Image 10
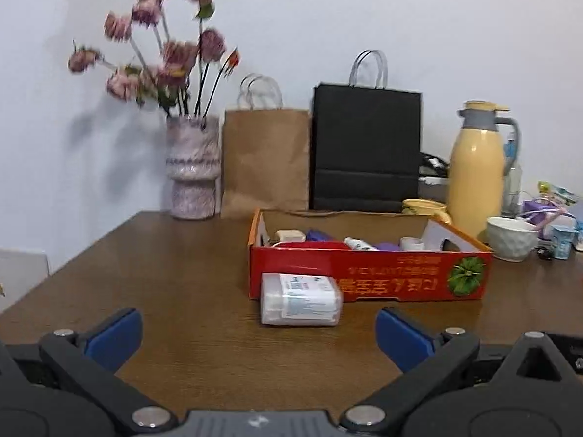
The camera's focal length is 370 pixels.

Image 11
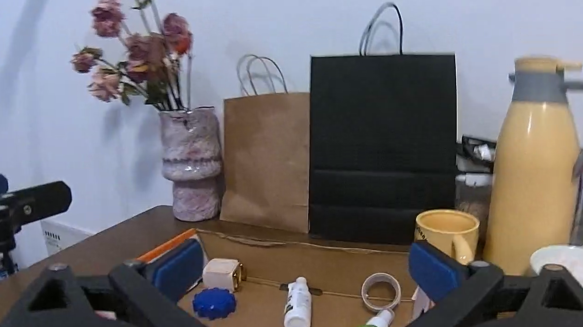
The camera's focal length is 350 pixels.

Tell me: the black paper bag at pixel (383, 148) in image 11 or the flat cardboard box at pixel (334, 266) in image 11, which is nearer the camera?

the flat cardboard box

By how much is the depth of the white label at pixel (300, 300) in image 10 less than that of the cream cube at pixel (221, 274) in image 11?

2.2 inches

